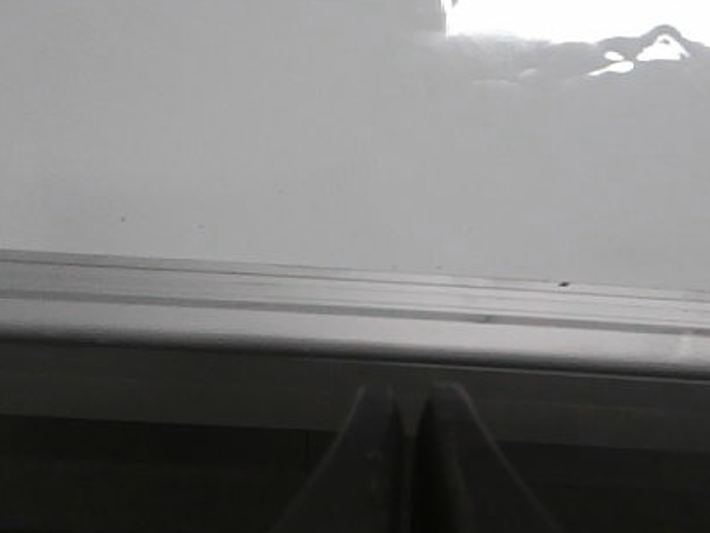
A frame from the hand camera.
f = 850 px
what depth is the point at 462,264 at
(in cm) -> 20.8cm
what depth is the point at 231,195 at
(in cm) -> 21.1cm
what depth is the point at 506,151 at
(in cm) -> 21.1cm
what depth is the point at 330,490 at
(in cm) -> 8.6cm
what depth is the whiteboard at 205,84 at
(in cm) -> 21.7cm
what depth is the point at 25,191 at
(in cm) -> 21.6cm
